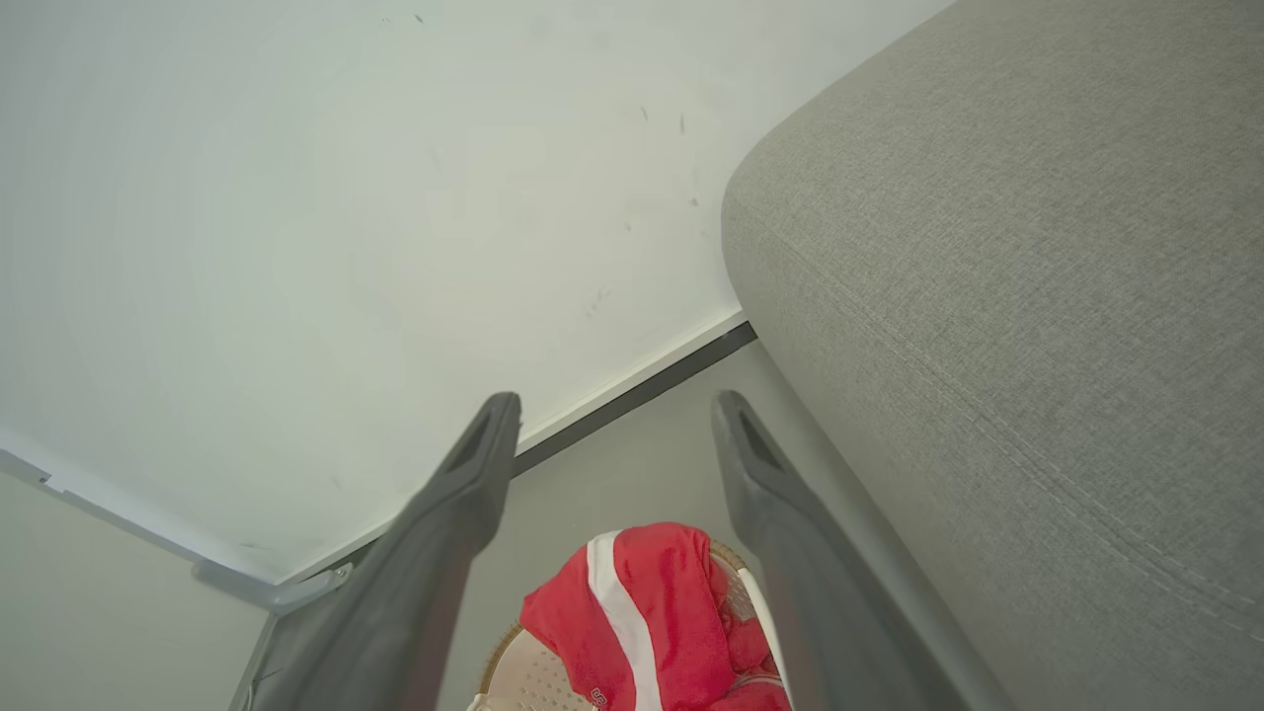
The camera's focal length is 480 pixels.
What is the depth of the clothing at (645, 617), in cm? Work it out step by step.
Physical size ≈ 21.5 cm
Edge pixels: (521, 617), (736, 617)
Apparent size = 736 − 521 = 215 px
Distance from the camera = focal length × physical size ÷ apparent size = 480 × 21.5 ÷ 215 = 48.0 cm
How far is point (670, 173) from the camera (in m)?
0.601
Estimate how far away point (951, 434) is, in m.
0.223
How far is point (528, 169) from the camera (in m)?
0.575
